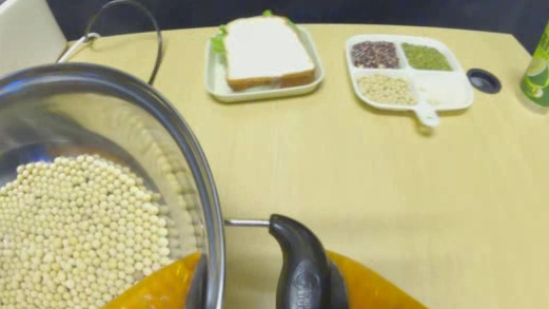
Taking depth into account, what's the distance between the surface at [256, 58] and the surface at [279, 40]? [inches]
2.1in.
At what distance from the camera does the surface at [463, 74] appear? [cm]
40.5cm.
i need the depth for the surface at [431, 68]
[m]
0.418m.
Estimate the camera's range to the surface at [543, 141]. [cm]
34.2cm.
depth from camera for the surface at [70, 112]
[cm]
20.4cm.
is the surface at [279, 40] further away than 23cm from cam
Yep.
